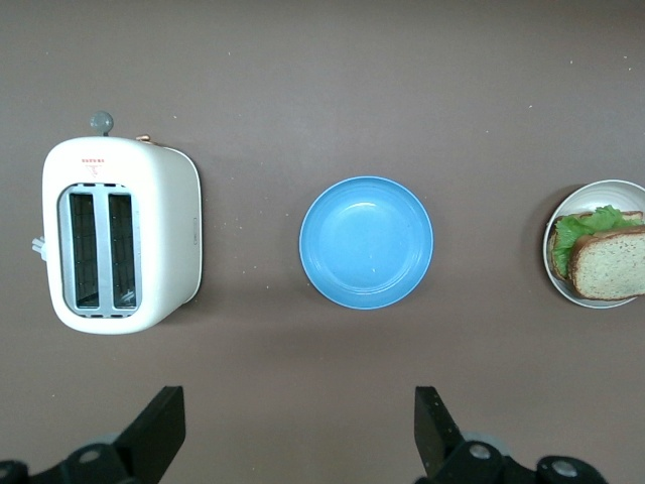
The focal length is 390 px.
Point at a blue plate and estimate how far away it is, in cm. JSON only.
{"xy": [366, 234], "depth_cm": 59.3}
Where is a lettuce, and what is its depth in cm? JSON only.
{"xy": [571, 227], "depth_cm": 57.8}
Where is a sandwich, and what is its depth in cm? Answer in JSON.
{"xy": [595, 247], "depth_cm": 54.7}
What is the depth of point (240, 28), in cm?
55.4
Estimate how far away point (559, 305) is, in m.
0.626
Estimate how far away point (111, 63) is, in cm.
55.4
